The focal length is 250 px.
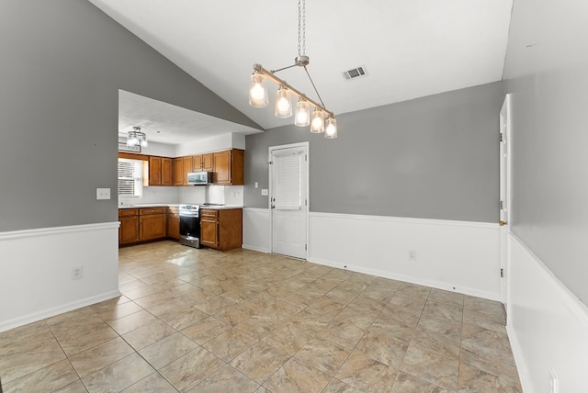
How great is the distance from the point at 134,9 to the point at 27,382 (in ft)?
11.4

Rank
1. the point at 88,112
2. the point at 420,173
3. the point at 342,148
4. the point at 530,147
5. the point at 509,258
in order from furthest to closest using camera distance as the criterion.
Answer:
the point at 342,148, the point at 420,173, the point at 88,112, the point at 509,258, the point at 530,147

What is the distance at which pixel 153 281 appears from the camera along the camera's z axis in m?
3.49

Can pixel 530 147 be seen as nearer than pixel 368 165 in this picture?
Yes

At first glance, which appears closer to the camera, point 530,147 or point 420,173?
point 530,147

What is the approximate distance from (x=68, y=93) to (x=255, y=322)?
3090 millimetres

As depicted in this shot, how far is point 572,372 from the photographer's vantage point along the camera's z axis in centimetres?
95

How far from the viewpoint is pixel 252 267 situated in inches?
163

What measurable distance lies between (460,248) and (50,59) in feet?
16.6

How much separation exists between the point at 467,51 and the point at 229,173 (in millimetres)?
4275

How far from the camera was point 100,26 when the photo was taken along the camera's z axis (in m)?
2.87

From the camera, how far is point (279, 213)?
496 cm

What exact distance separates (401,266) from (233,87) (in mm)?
3662

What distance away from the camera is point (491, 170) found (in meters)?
2.98

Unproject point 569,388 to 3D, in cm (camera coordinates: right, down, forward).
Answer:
(108, 75, 98)

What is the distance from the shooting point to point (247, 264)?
4.29 m

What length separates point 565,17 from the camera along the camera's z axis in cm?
106

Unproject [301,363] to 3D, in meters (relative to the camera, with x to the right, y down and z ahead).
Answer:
(0.06, 1.24, 1.87)

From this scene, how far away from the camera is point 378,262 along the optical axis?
3.77 metres

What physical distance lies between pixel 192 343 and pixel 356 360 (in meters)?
1.32

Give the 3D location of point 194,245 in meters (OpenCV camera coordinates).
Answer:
(-2.16, 1.07, 5.46)

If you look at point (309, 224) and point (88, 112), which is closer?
point (88, 112)

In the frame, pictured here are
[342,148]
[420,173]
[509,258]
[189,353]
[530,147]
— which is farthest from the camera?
[342,148]
